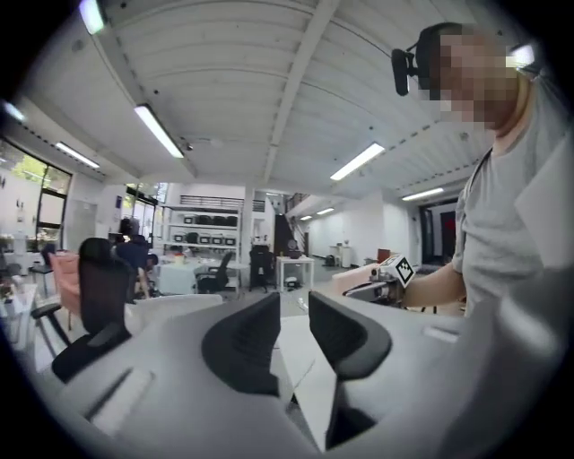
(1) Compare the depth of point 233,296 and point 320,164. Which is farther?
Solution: point 320,164
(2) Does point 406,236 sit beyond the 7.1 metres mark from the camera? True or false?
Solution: False
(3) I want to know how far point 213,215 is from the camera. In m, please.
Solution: 2.91
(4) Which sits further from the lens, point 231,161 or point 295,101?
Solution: point 231,161
